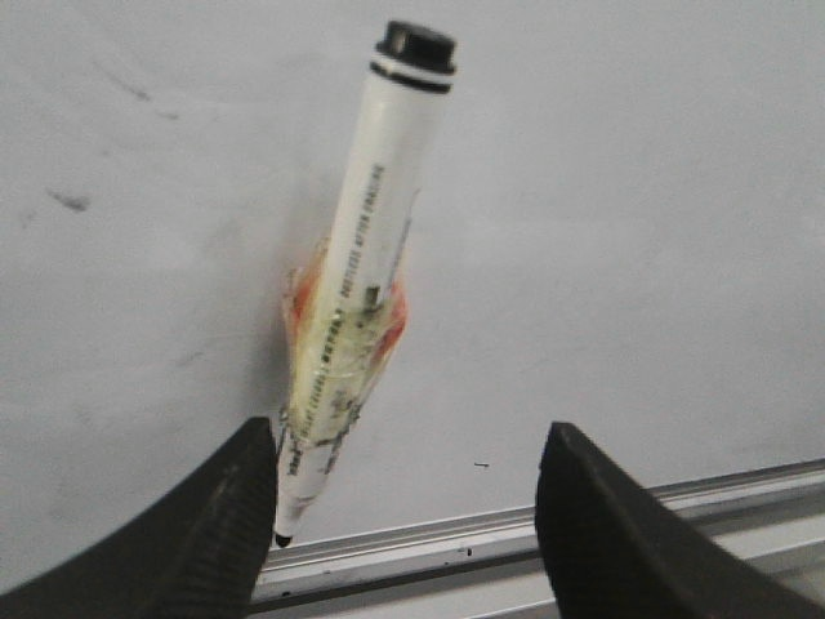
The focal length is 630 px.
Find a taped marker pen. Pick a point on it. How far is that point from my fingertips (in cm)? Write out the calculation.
Where the fingertips would meet: at (411, 464), depth ≈ 11.6 cm
Taped marker pen: at (344, 325), depth ≈ 13.5 cm
Ahead = object depth − fingertip depth = 13.5 − 11.6 = 1.9 cm
Right of the fingertips ≈ -1.4 cm
Down from the fingertips ≈ -2.4 cm
Distance = √(ahead² + right² + down²) = √(1.9² + (-1.4)² + (-2.4)²) = 3.4 cm
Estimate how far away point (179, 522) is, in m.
0.077
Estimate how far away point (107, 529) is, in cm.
17.6
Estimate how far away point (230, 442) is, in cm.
9.9
